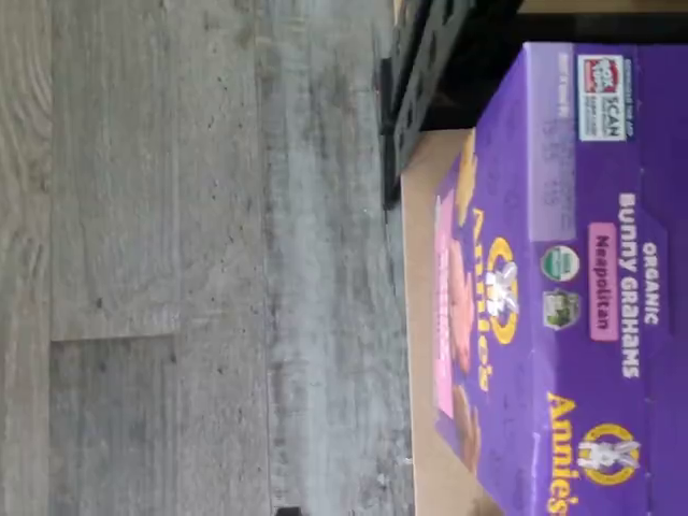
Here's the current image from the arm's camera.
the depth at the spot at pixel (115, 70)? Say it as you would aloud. Four hundred sixty millimetres
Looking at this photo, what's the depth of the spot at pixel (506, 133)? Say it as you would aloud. Two hundred two millimetres
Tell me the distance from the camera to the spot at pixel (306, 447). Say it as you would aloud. Four hundred thirty-four millimetres
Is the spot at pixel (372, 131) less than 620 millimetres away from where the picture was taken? Yes
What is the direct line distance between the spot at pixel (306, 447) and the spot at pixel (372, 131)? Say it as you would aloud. Two hundred twenty-five millimetres
